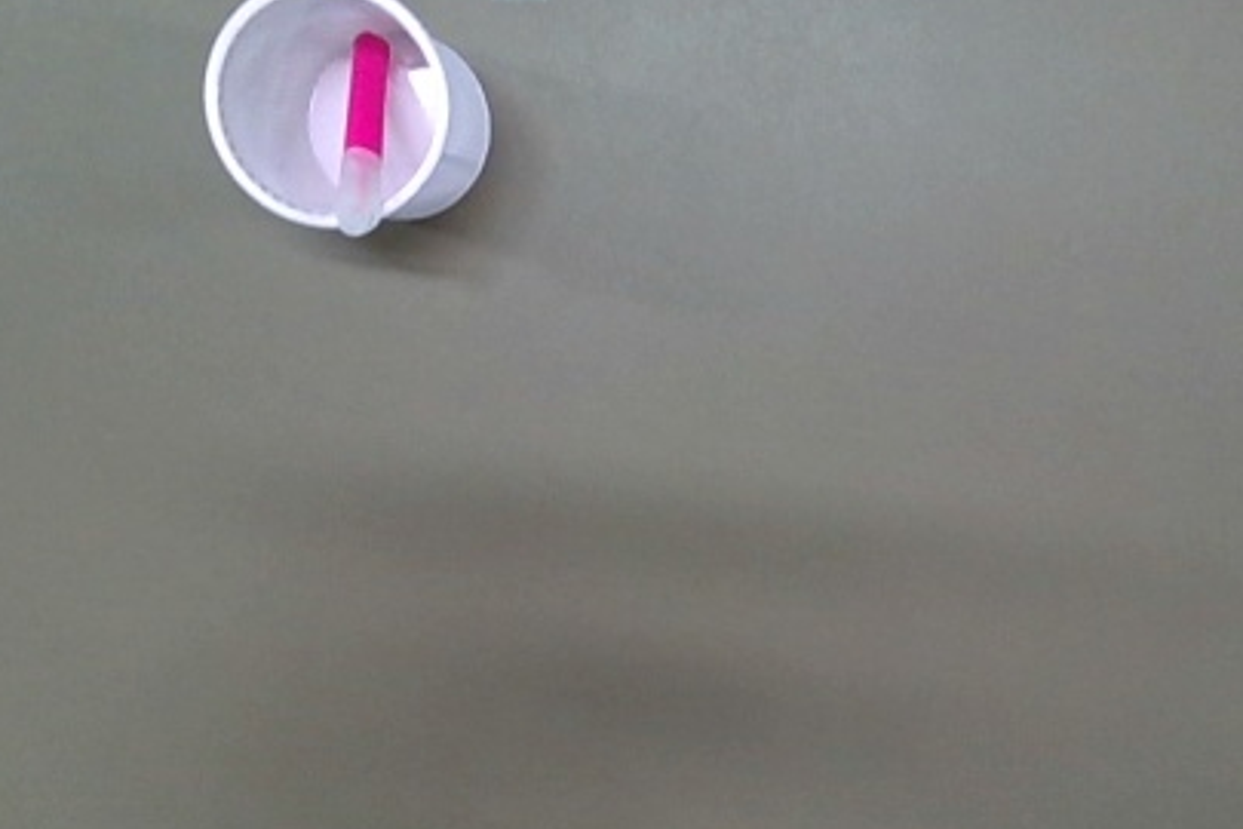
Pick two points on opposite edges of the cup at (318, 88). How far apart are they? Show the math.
True size ≈ 11.2 cm
Opposite edges: (239, 9), (441, 211)
Apparent size = √((441 − 239)² + (211 − 9)²) = 286 px
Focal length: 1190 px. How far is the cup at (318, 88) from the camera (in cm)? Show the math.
Depth = focal length × true size / apparent size = 1190 × 11.2 / 286 = 46.6 cm
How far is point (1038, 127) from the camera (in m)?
0.534
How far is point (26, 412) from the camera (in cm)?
56.0
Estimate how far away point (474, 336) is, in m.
0.554
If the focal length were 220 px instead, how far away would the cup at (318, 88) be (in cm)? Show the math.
Depth = focal length × true size / apparent size = 220 × 11.2 / 286 = 8.6 cm
